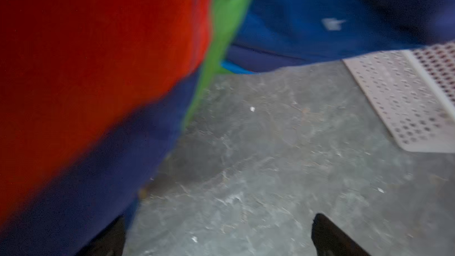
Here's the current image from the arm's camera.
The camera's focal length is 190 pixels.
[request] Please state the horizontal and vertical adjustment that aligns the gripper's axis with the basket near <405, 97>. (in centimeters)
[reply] Right 31.2 centimeters, then down 2.3 centimeters.
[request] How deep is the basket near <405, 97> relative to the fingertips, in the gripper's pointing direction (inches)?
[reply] 9.0 inches.
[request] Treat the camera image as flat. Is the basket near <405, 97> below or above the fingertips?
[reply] Above.
